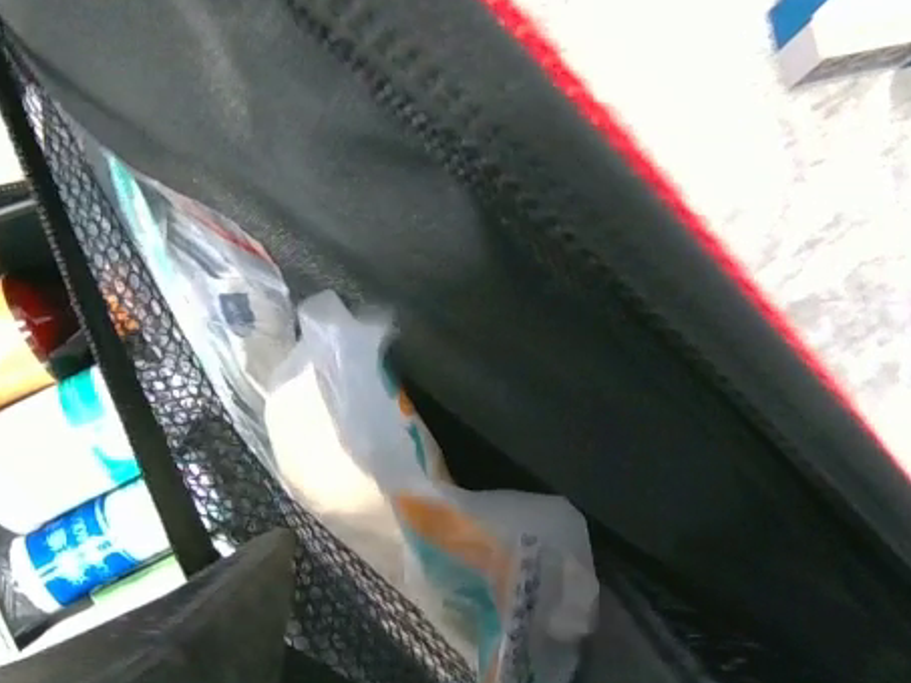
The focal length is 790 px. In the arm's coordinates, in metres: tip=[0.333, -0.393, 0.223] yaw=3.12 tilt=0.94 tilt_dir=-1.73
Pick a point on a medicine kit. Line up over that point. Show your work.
Medicine kit: pixel (471, 471)
Spot straight below the gripper: (430, 554)
Error right in the picture ≈ 0.003 m
Error up in the picture ≈ 0.015 m
Picture right, in the arm's axes = (cos(yaw), sin(yaw)) = (cos(3.12), sin(3.12)) = (-1.000, 0.022)
Picture up, in the arm's axes = (-sin(yaw), cos(yaw)) = (-0.022, -1.000)
Move = error right × picture right + error up × picture up = 0.003 × (-1.000, 0.022) + 0.015 × (-0.022, -1.000) = (-0.003, -0.015) m
Goal = tip + move = (0.333, -0.393) + (-0.003, -0.015) = (0.330, -0.408) m
Length of the move = √((-0.003)² + (-0.015)²) = 0.015 m
Already lined up (within 0.02 m)? 0.015 < 0.02, so yes
